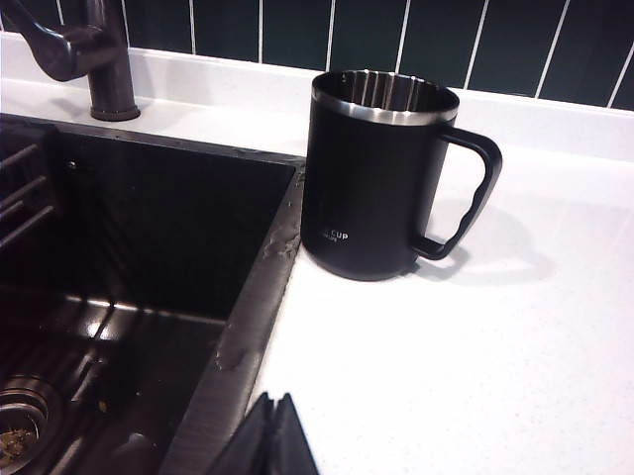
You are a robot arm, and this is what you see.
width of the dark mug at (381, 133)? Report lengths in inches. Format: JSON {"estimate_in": 4.2}
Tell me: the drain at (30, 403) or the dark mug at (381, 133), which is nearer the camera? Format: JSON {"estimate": "dark mug"}
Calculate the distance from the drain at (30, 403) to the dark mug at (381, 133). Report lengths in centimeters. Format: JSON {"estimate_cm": 41.6}
